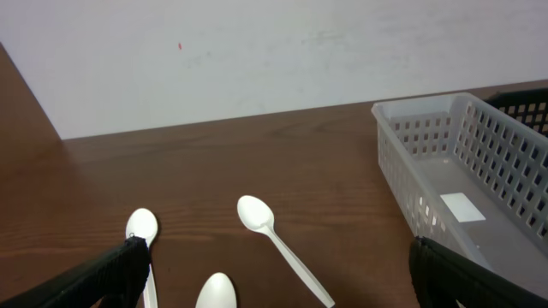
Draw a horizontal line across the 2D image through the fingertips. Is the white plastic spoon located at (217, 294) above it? no
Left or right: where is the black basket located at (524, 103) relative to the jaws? right
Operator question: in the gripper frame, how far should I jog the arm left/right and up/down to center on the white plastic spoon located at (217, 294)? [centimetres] 5.2 to the left, 15.6 down
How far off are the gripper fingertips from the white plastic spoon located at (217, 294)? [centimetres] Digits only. 19.3
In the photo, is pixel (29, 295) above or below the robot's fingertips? below
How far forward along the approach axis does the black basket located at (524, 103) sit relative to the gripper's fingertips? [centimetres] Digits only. 26.8
